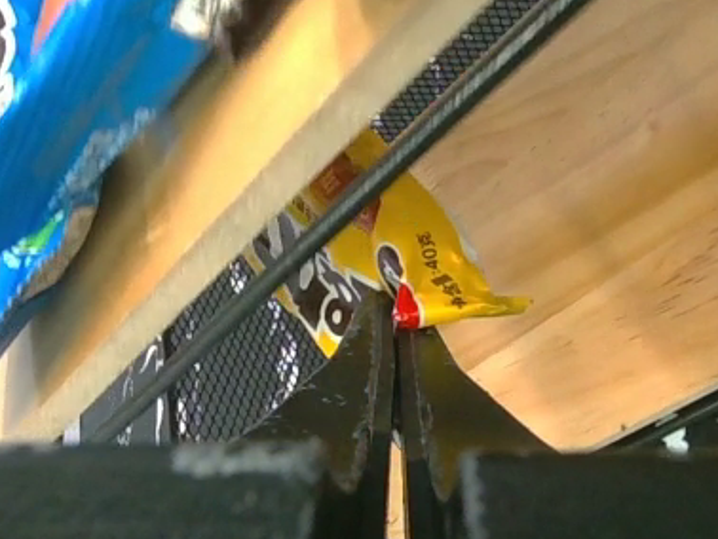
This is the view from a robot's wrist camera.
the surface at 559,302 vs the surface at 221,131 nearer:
the surface at 221,131
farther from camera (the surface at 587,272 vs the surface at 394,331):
the surface at 587,272
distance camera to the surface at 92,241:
12.9 cm
